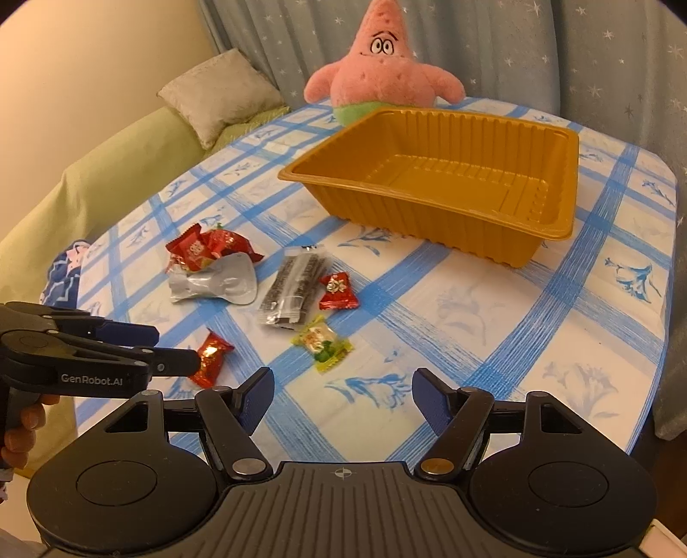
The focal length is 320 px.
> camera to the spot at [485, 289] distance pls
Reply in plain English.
The camera sees the spot at [485, 289] at a depth of 241 millimetres.
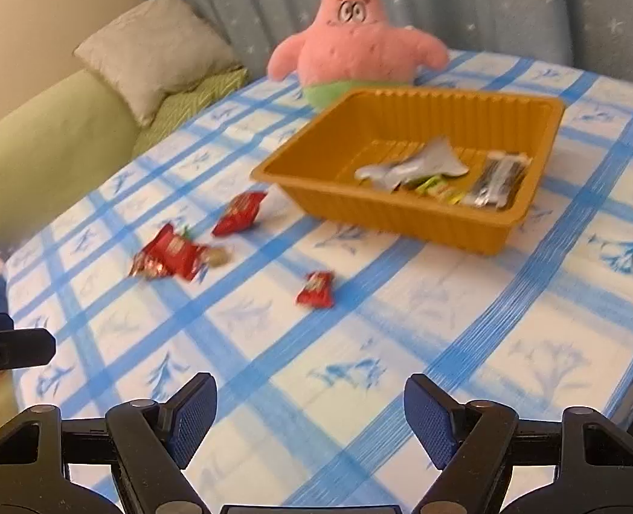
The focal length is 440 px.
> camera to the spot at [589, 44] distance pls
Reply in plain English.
The camera sees the spot at [589, 44] at a depth of 612 millimetres.
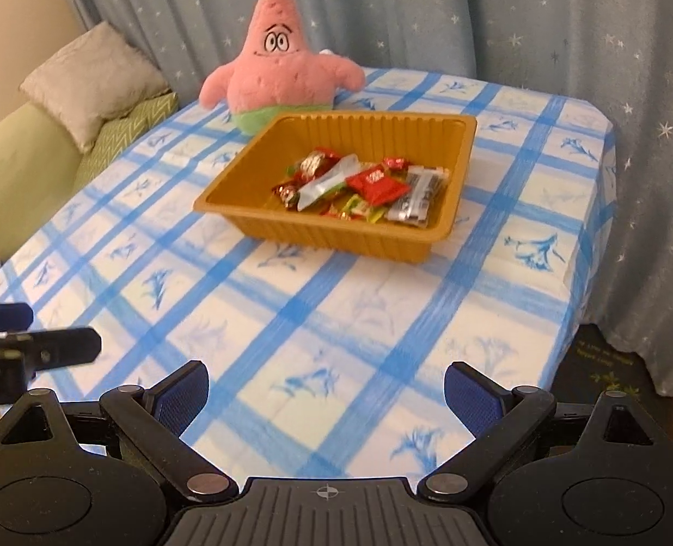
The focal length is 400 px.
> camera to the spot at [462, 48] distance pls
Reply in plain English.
The camera sees the spot at [462, 48] at a depth of 629 millimetres.
